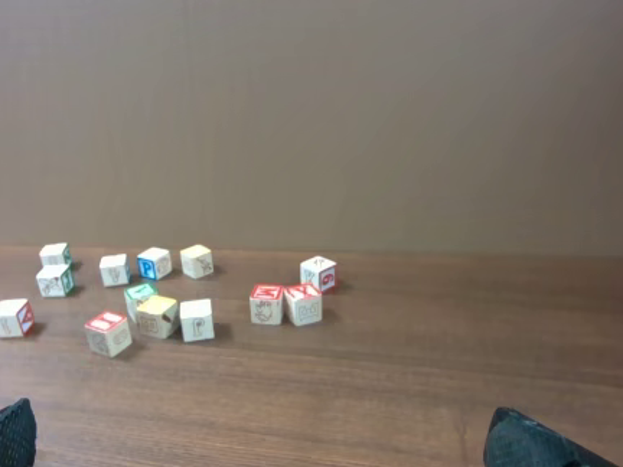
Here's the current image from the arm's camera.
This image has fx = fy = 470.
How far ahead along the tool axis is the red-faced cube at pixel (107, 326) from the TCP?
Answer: The red-faced cube at pixel (107, 326) is 11.9 inches ahead.
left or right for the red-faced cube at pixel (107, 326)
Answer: Left!
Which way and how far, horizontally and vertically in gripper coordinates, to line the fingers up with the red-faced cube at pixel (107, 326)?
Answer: The sideways and vertical offset from the gripper's axis to the red-faced cube at pixel (107, 326) is 5.8 inches left and 6.7 inches down.
